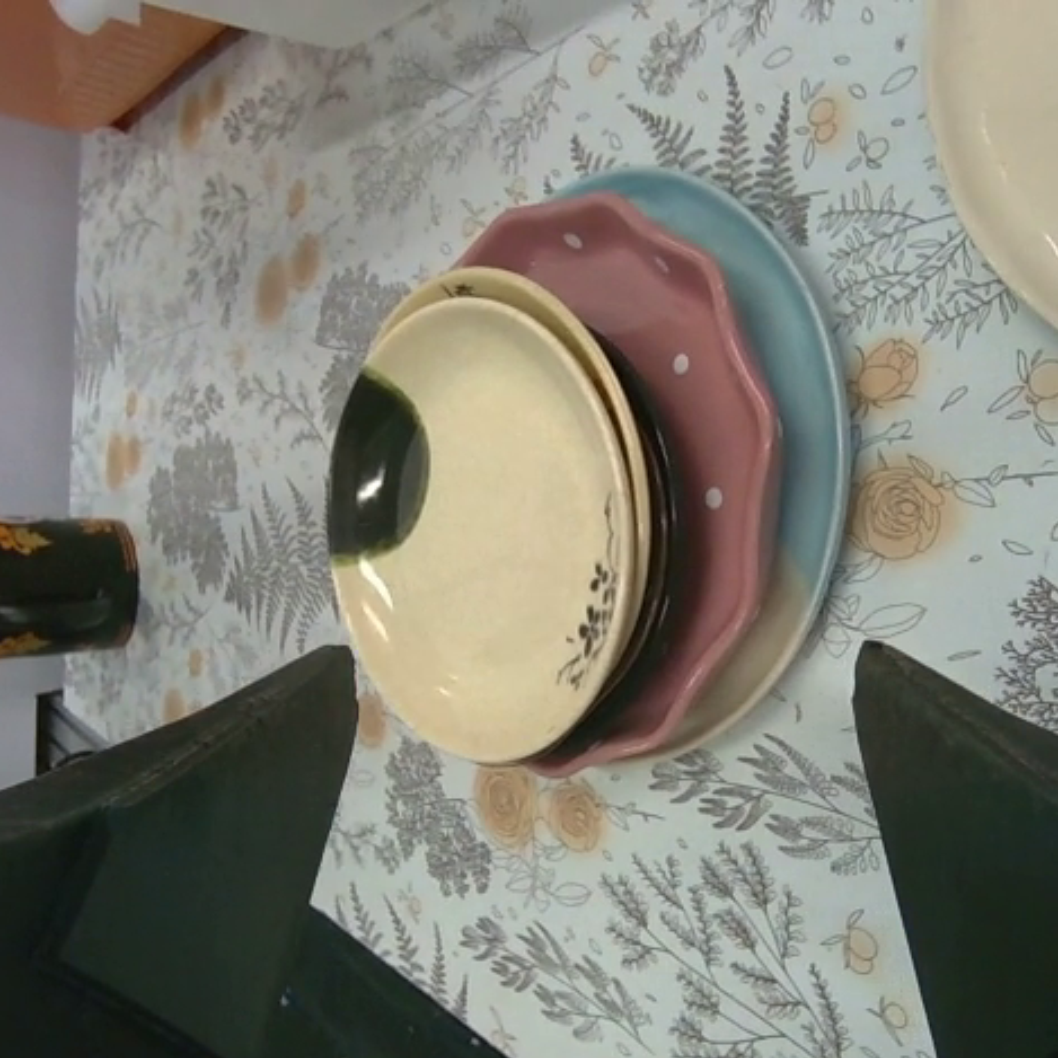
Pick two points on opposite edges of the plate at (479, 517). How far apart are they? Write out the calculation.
Actual size ≈ 14.8 cm
Opposite edges: (474, 298), (484, 760)
Apparent size = sqrt((484 - 474)^2 + (760 - 298)^2) = 462 px
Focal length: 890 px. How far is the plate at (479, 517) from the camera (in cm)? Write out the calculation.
Depth = focal length * actual size / apparent size = 890 * 14.8 / 462 = 28.5 cm
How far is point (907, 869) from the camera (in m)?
0.12
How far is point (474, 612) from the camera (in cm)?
30.8
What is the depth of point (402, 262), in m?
0.42
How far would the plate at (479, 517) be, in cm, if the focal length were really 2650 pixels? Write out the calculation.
Depth = focal length * actual size / apparent size = 2650 * 14.8 / 462 = 84.9 cm
